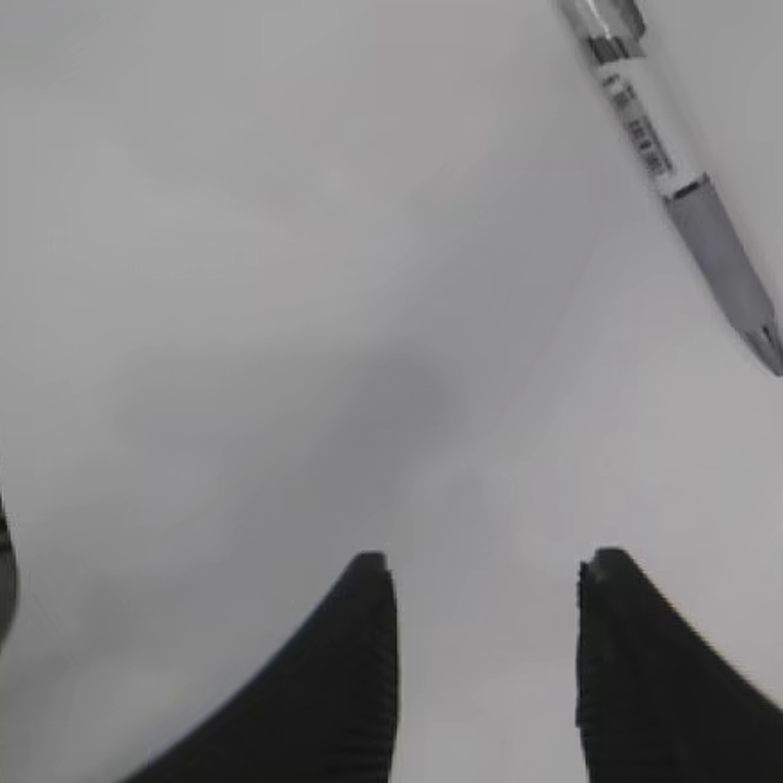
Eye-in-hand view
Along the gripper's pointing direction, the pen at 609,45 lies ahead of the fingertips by 120 millimetres.
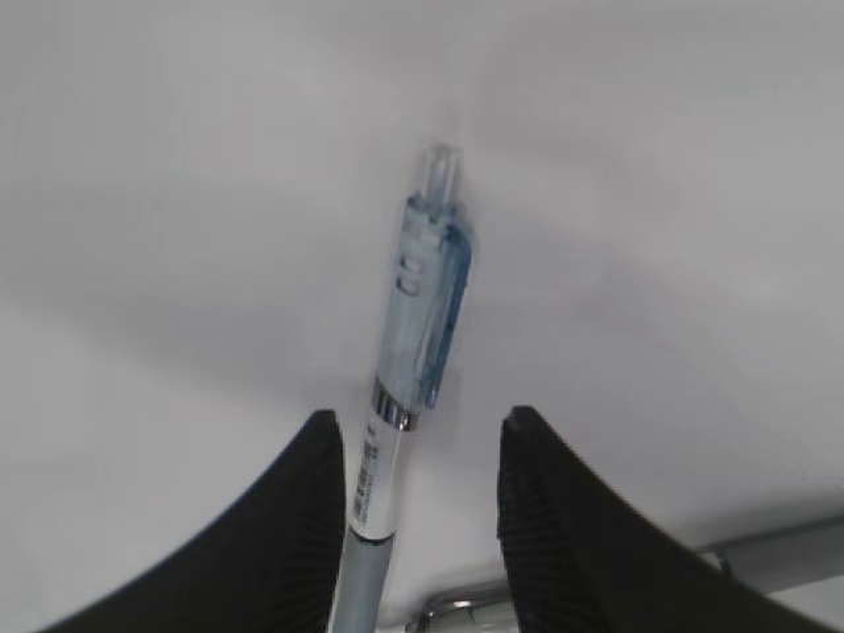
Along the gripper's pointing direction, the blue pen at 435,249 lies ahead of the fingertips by 28 millimetres.
